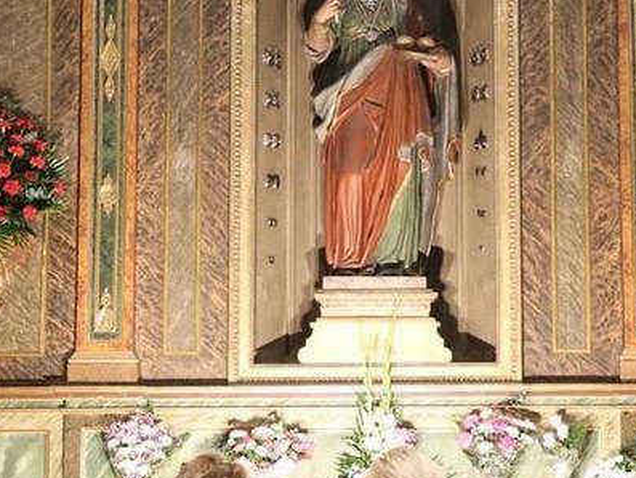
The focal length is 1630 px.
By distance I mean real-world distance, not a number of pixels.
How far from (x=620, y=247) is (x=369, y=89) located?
5.64ft

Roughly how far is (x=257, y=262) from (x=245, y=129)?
2.55 feet

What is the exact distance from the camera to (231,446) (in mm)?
8496

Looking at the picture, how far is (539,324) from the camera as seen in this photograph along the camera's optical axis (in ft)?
29.4

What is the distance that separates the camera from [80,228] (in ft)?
29.6

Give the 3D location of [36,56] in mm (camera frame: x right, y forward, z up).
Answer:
(-1578, 9158, 1018)

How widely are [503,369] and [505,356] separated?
0.23 feet

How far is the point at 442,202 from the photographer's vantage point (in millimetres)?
9681

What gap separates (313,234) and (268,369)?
106 cm

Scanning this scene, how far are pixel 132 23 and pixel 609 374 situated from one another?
3.29 meters

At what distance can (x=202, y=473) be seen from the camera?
3830 millimetres

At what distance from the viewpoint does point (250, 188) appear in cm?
920

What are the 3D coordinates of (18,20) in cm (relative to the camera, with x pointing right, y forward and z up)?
(-168, 918, 123)

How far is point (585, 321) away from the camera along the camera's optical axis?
8930 millimetres

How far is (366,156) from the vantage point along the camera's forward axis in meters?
9.40

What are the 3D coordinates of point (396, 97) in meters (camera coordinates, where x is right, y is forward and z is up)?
(0.45, 9.44, 0.82)

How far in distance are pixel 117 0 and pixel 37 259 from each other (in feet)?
4.99

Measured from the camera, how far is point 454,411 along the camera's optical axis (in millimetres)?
8849
